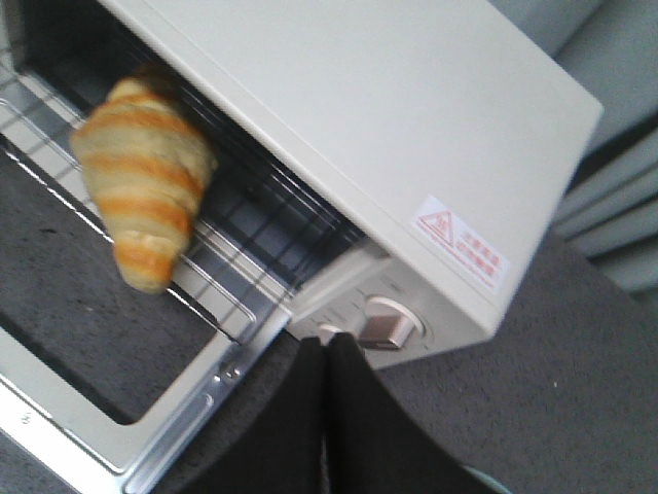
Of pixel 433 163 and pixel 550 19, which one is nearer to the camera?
pixel 433 163

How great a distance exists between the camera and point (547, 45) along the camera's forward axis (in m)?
0.45

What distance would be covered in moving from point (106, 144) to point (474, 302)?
21.7 cm

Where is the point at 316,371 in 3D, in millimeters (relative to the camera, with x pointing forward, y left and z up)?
(93, 3, -25)

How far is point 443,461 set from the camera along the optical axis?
0.07 metres

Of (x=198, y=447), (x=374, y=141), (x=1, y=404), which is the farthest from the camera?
(x=198, y=447)

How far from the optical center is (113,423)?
0.31 metres

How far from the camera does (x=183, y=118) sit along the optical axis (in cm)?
32.1

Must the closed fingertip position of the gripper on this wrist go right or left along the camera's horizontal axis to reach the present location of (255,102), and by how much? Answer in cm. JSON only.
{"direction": "left", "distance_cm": 3.7}

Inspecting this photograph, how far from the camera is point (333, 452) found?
0.296 ft

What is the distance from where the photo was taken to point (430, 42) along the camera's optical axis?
31.3cm

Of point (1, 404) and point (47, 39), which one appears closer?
point (1, 404)

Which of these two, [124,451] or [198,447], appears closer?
[124,451]

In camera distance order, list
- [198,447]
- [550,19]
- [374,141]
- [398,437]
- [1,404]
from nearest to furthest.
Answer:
[398,437] < [374,141] < [1,404] < [198,447] < [550,19]

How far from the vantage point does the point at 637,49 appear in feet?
1.37

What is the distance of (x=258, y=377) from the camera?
1.277ft

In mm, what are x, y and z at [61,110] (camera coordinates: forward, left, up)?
(367, 197, 91)

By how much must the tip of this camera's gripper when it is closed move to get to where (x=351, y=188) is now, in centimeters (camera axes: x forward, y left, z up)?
(12.4, -0.8, 5.5)

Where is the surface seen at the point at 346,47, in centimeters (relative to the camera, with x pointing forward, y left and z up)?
(28.0, -0.8, 10.4)

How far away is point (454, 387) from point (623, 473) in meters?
0.20

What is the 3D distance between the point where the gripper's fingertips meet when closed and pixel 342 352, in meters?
0.02

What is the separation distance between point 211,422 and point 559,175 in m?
0.29

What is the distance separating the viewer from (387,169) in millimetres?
256

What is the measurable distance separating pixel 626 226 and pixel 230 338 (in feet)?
1.38

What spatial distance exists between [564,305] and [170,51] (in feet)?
1.59

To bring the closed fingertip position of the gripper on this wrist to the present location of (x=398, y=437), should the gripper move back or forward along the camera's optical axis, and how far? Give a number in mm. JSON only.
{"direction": "back", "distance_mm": 45}

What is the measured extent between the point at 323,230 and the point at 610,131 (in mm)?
283
